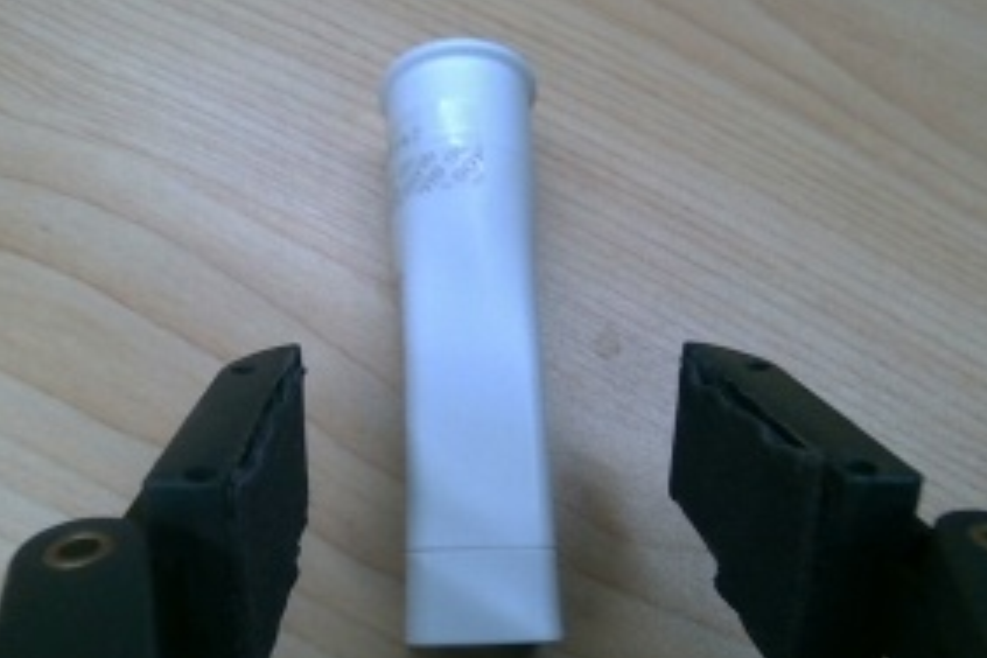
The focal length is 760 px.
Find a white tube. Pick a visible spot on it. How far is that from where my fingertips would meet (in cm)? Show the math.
Where the fingertips would meet: pixel (486, 390), depth: about 11.2 cm
White tube: pixel (460, 82), depth: about 11.7 cm
Ahead = object depth - fingertip depth = 11.7 - 11.2 = 0.5 cm
Right of the fingertips: about -0.4 cm
Down from the fingertips: about -4.7 cm
Straight-line distance = sqrt(ahead^2 + right^2 + down^2) = sqrt(0.5^2 + (-0.4)^2 + (-4.7)^2) = 4.7 cm
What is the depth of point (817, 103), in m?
0.148
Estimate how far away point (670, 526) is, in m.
0.119
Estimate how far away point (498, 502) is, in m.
0.099
